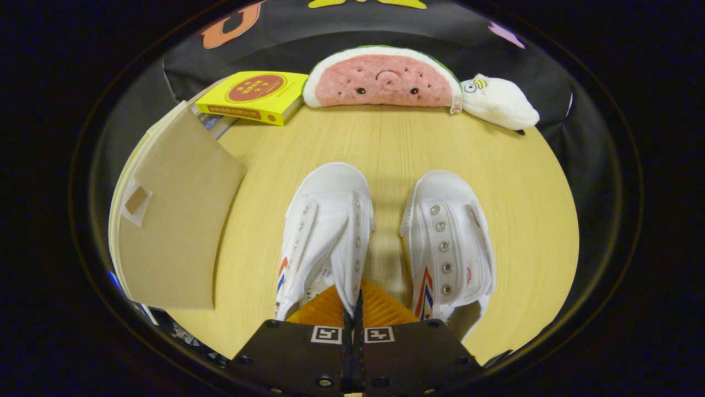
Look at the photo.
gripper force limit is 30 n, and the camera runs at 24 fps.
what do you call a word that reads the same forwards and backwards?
a word like that is called a palindrome.
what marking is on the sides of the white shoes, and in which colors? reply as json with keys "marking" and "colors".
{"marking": "stripes", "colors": ["red", "blue"]}
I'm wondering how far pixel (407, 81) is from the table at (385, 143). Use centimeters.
14.1 centimetres
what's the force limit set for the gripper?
the gripper force limit is 30 n.
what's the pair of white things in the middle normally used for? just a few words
wearing on your feet
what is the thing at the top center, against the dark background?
it's a plush toy shaped like a slice of watermelon with a little face.
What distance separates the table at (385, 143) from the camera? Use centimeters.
25.2 centimetres
